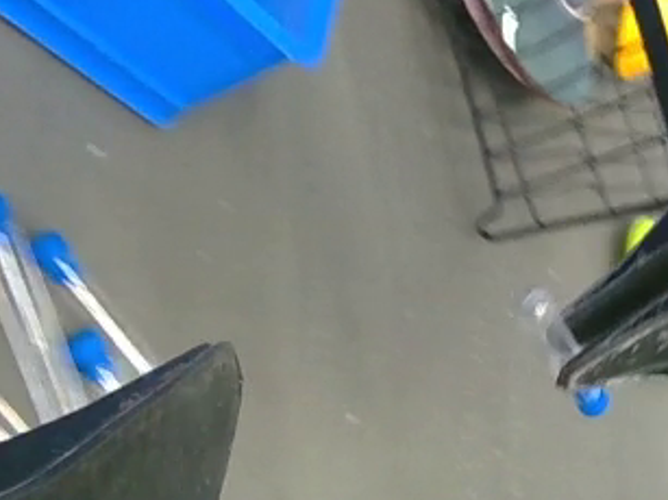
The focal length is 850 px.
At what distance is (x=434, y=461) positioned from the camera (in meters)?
0.45

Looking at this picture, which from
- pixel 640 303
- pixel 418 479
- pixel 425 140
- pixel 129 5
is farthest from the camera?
pixel 425 140

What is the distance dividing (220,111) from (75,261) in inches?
4.34

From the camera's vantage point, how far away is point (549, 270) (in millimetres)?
606

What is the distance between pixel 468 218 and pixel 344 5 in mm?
151

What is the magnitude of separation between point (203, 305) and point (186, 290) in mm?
10

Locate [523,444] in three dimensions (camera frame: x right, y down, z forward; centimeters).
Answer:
(11.8, 12.2, 52.0)

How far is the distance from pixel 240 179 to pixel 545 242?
0.959ft

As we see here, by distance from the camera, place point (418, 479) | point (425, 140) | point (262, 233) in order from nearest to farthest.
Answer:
point (262, 233), point (418, 479), point (425, 140)

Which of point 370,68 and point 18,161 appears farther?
point 370,68

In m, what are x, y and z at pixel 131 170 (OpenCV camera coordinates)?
(-0.078, -0.031, 0.352)

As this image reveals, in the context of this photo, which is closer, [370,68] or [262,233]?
[262,233]

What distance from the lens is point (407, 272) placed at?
473 mm

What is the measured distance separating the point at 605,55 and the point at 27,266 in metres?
0.57

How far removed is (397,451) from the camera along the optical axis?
429 mm

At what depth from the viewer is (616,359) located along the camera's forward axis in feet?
0.92

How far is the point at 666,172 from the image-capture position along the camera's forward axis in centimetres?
85.1

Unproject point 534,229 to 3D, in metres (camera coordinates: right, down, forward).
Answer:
(0.141, -0.015, 0.584)

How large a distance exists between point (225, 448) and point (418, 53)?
0.43 meters

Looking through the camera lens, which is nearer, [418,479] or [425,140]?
[418,479]

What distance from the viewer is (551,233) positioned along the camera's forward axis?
2.034 feet

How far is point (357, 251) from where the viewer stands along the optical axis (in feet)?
1.46

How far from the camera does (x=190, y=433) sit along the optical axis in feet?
0.43
